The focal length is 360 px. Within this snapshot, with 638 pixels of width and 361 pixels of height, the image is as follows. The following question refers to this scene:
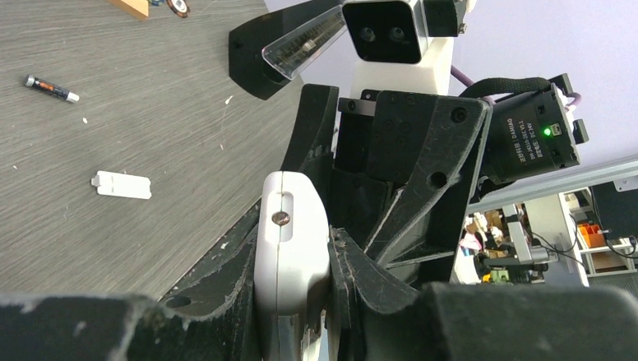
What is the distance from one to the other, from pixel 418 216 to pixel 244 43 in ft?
1.672

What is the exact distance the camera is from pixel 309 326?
9.7 centimetres

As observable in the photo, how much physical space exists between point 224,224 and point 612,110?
0.734 m

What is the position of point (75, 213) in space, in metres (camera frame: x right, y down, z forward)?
(-0.221, 0.030, 0.312)

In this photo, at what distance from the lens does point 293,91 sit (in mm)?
743

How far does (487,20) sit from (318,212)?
0.722 meters

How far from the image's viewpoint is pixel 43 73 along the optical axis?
32.4 cm

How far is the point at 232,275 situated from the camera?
3.44 inches

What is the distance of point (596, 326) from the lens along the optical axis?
0.111ft

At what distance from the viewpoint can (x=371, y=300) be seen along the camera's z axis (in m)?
0.070

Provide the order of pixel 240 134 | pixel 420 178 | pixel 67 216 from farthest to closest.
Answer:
pixel 240 134 > pixel 67 216 > pixel 420 178

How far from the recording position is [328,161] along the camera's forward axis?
0.712 feet

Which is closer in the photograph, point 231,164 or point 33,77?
point 33,77

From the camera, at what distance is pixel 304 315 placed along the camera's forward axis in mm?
92

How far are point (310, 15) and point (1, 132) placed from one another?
1.339ft

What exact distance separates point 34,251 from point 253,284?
28.8cm

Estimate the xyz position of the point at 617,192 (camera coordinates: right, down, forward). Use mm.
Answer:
(687, 27, 829)

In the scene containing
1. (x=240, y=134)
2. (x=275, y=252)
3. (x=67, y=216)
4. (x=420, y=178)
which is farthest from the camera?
(x=240, y=134)

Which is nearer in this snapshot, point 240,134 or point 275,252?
point 275,252

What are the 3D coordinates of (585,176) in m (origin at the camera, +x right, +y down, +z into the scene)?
(0.545, -0.008, 0.735)

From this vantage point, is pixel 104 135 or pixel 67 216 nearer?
pixel 67 216

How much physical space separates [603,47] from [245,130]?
2.123 feet

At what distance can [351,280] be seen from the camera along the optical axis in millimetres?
86
